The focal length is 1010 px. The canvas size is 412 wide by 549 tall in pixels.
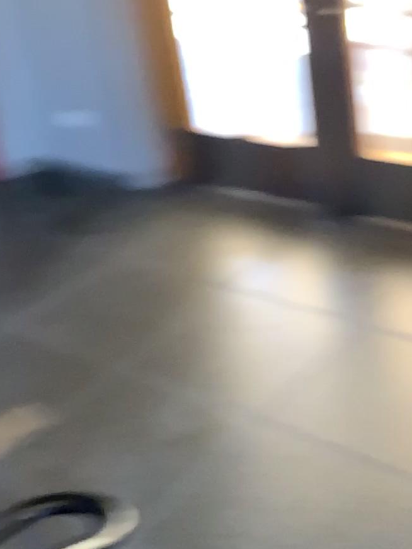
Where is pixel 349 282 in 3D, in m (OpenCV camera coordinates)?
(0.61, 0.03, 4.27)

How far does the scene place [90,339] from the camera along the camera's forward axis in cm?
419

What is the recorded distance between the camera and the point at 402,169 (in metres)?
4.49

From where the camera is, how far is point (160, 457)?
3.47 m

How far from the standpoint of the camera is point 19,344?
424 cm

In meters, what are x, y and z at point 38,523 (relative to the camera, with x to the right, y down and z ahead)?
(-0.53, 0.78, 3.26)

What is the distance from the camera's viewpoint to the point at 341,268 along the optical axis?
4391 millimetres

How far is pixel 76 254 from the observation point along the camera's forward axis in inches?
195

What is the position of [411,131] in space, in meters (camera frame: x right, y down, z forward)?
(0.89, -0.62, 4.37)

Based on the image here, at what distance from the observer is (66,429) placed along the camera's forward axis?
145 inches

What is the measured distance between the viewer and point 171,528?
3173 mm

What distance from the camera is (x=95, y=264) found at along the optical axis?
15.8 ft
